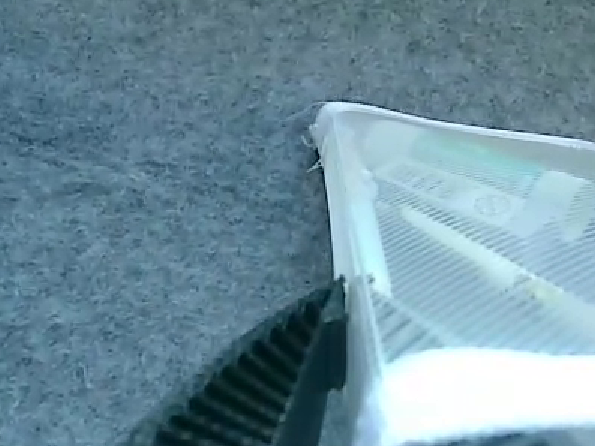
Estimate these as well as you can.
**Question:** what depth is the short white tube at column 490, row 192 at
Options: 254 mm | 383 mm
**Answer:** 254 mm

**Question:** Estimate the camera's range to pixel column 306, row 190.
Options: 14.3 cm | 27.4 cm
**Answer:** 27.4 cm

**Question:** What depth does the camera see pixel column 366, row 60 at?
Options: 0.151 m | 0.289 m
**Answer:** 0.289 m

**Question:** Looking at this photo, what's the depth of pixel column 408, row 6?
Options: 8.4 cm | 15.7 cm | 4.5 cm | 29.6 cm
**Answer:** 29.6 cm

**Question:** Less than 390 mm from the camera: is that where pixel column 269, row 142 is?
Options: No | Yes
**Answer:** Yes

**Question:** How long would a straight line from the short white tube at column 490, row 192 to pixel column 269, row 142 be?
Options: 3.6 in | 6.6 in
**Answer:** 3.6 in

